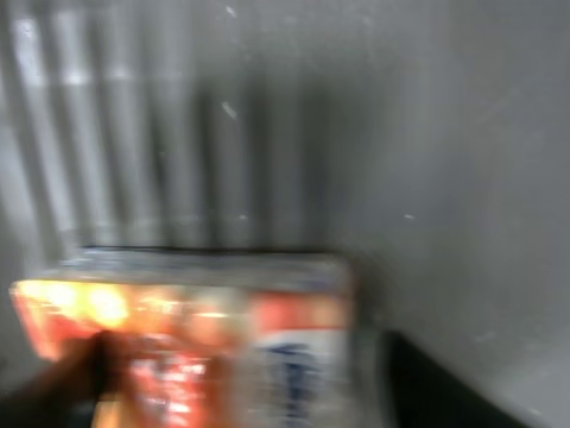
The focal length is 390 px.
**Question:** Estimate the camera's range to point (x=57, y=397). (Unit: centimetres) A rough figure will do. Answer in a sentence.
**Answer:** The camera is separated from point (x=57, y=397) by 6 centimetres.

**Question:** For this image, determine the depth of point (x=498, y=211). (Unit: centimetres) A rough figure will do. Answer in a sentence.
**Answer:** From where the picture was taken, point (x=498, y=211) is about 10 centimetres away.

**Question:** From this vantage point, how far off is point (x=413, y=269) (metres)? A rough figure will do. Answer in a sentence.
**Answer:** The distance between the lens and point (x=413, y=269) is 0.11 metres.

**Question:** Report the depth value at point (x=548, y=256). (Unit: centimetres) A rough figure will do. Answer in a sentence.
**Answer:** From the viewpoint of this photo, point (x=548, y=256) is 10 centimetres away.

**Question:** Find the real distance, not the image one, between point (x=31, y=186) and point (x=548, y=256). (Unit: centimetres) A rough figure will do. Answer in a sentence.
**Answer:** The distance of point (x=31, y=186) from point (x=548, y=256) is about 14 centimetres.

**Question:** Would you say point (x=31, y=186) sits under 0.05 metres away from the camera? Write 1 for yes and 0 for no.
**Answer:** 0

